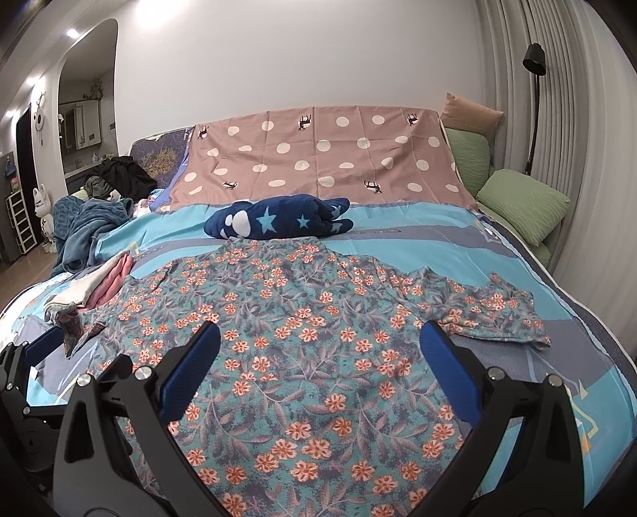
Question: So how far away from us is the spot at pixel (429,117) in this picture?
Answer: That's 114.6cm.

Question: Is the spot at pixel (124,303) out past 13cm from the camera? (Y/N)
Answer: Y.

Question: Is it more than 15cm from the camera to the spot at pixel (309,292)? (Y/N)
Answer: Y.

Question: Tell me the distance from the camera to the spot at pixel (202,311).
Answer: Roughly 29.8cm.

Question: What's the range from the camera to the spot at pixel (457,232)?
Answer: Depth: 57.8cm.

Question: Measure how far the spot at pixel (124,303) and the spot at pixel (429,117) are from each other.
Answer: About 153.9cm, straight-line.

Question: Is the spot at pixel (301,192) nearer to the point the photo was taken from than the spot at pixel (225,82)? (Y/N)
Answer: Y.

